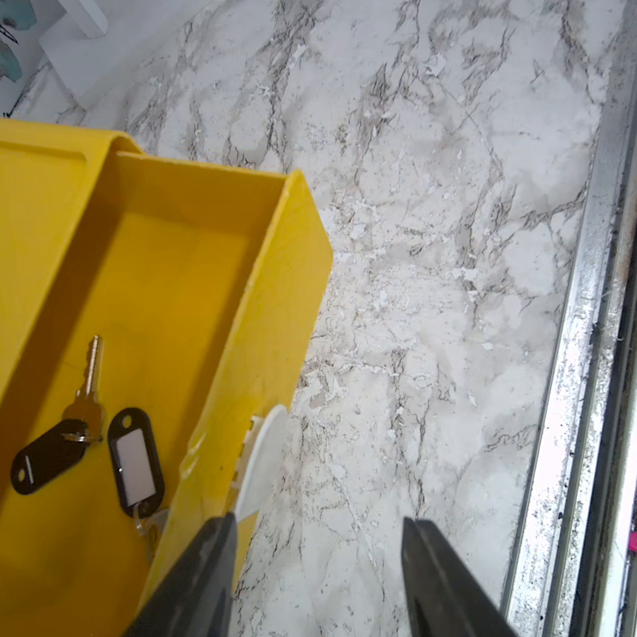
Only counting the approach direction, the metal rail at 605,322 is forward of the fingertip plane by 20.2 cm.
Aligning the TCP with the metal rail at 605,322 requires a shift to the right.
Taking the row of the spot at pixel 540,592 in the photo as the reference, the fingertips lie above it.
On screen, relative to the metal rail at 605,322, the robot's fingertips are lower.
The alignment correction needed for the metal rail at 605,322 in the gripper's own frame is 22.5 cm to the right and 5.2 cm down.
